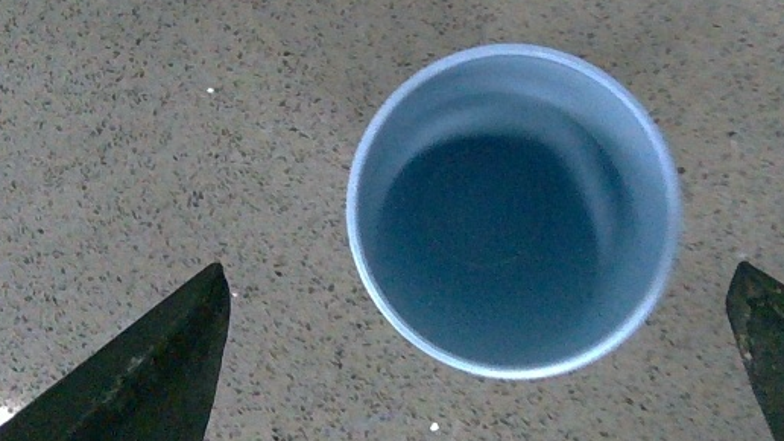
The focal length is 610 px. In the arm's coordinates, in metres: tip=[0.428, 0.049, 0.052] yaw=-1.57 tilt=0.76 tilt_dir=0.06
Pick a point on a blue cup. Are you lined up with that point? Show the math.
Blue cup: pixel (512, 206)
Where the gripper would land if lowered vertically: (451, 295)
Gap right in the picture ≈ 0.024 m
Gap up in the picture ≈ 0.035 m
Picture right, in the arm's axes = (cos(yaw), sin(yaw)) = (cos(-1.57), sin(-1.57)) = (0.001, -1.000)
Picture up, in the arm's axes = (-sin(yaw), cos(yaw)) = (1.000, 0.001)
Move = gap right * picture right + gap up * picture up = 0.024 * (0.001, -1.000) + 0.035 * (1.000, 0.001) = (0.035, -0.024) m
Goal = tip + move = (0.428, 0.049) + (0.035, -0.024) = (0.463, 0.025) m
Distance to move = sqrt(0.035^2 + (-0.024)^2) = 0.042 m
Lined up (within 0.02 m)? 0.042 >= 0.02, so no
